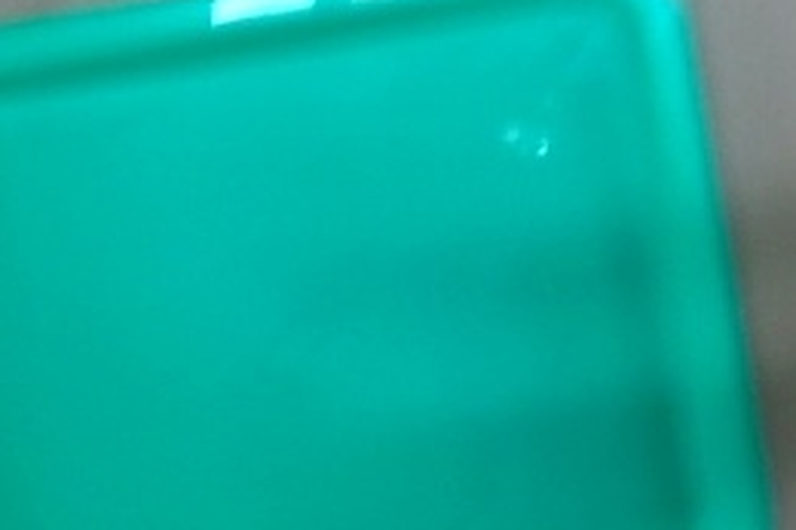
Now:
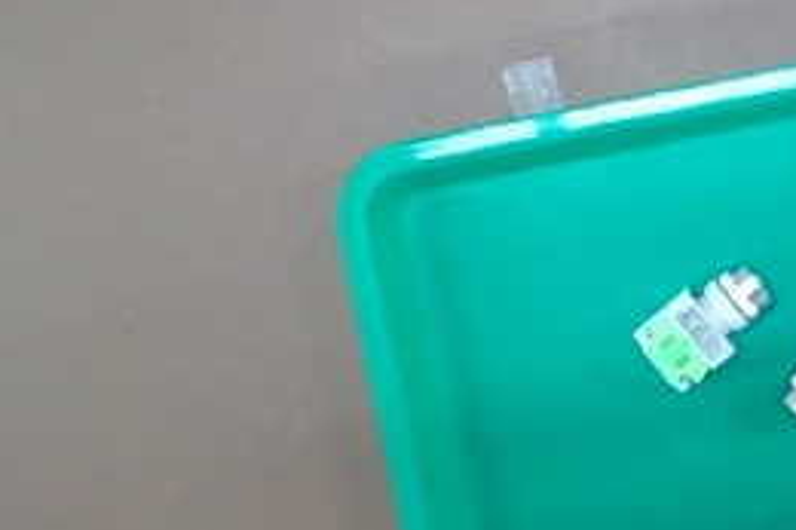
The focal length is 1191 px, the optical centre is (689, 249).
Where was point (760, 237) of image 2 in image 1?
[339, 196]
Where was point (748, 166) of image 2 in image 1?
[319, 102]
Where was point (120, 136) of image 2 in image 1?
out of view
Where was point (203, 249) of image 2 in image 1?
out of view
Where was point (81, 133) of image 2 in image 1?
out of view
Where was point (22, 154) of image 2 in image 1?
out of view
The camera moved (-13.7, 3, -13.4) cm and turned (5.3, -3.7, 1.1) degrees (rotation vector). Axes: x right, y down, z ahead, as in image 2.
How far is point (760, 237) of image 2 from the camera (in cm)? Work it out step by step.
Same point in image 1: (339, 196)
Lens distortion: small
Corrected for the turn = (339, 196) rotated by (-5.3, 3.7, -1.1) degrees = (421, 312)
Shift in x = 421 - 760 = -339 px
Pixels from centre = 421 - 689 = -268 px
Depth = (focal length · move right - pixels from centre · move ahead) / shift = (1191 · (-13.7) - (-268) · (-13.4)) / (-339) = (-16316.7 - 3591.2) / (-339) = -19907.9 / (-339) = 58.7 cm
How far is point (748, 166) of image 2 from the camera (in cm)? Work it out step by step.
Same point in image 1: (319, 102)
Lens distortion: small
Corrected for the turn = (319, 102) rotated by (-5.3, 3.7, -1.1) degrees = (402, 221)
Shift in x = 402 - 748 = -346 px
Pixels from centre = 402 - 689 = -287 px
Depth = (focal length · move right - pixels from centre · move ahead) / shift = (1191 · (-13.7) - (-287) · (-13.4)) / (-346) = (-16316.7 - 3845.8) / (-346) = -20162.5 / (-346) = 58.3 cm
